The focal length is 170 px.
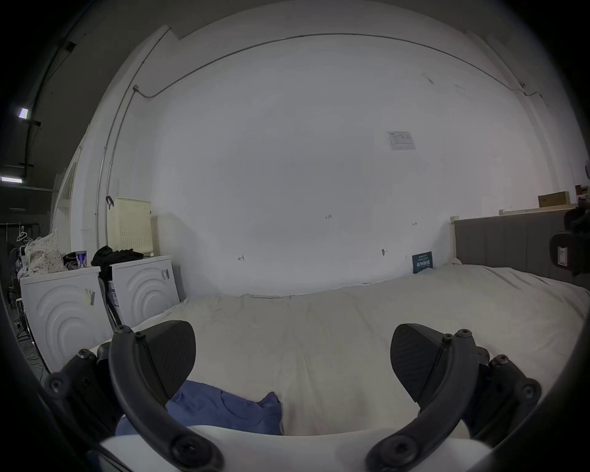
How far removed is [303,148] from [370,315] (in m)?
1.108

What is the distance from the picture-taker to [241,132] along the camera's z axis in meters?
1.208

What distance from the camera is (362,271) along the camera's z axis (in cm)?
109.8

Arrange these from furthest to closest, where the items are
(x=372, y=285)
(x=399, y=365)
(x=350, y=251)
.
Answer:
(x=350, y=251), (x=372, y=285), (x=399, y=365)

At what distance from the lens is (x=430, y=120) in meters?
0.988

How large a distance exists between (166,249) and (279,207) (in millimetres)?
1133

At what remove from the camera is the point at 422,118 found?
1001 mm

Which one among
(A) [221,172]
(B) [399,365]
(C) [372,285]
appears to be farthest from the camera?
(A) [221,172]

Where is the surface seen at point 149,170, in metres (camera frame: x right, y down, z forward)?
(-1.557, -0.715, 1.360)

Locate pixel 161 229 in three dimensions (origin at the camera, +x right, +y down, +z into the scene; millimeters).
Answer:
(-1247, -70, 1331)

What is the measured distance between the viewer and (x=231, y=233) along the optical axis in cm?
122.4

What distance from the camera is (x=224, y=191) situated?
4.038 feet

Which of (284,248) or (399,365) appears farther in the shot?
(284,248)

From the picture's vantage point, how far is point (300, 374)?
357 mm

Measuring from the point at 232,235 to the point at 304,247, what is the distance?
52.7 centimetres

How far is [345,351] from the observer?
1.387 feet

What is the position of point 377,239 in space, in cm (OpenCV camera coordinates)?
(54.9, 1.6, 108.6)

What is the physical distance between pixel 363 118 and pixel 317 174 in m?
0.610

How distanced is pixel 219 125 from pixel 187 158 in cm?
40.9

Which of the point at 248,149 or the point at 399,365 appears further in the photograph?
the point at 248,149

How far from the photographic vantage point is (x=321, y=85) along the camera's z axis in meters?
1.113

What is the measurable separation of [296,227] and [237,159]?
0.702m

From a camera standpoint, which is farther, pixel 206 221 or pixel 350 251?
pixel 206 221
